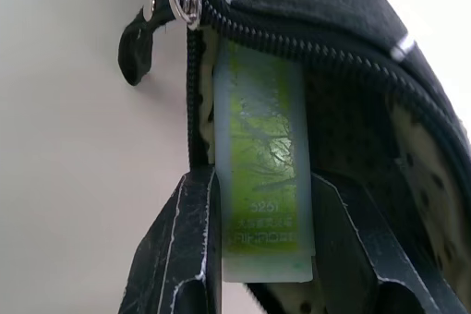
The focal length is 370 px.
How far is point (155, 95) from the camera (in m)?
0.156
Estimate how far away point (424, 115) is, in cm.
7.1
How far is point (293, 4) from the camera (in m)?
0.073
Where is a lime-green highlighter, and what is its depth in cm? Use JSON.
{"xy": [260, 161], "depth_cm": 8.8}
